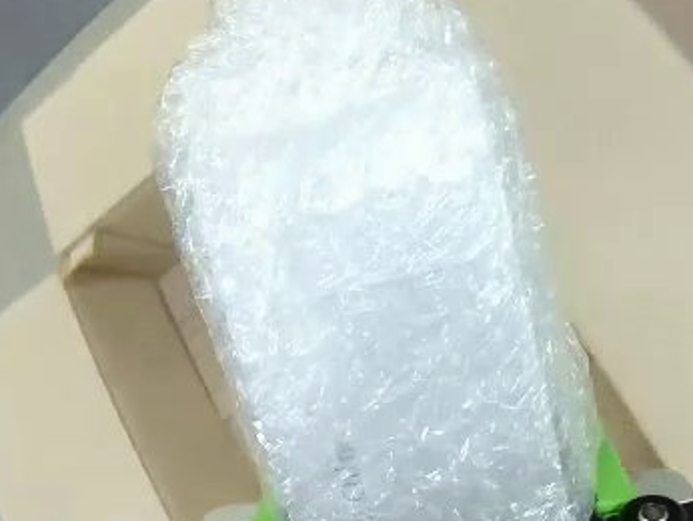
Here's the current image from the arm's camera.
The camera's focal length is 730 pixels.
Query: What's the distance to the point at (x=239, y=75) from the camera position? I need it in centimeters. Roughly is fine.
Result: Somewhere near 10cm.
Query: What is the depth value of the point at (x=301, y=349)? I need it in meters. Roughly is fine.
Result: 0.10m.
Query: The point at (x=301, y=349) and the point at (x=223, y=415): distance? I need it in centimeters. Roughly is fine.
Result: I get 43cm.
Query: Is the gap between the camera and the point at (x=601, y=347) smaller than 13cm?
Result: No
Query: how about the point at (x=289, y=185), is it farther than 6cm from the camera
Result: Yes
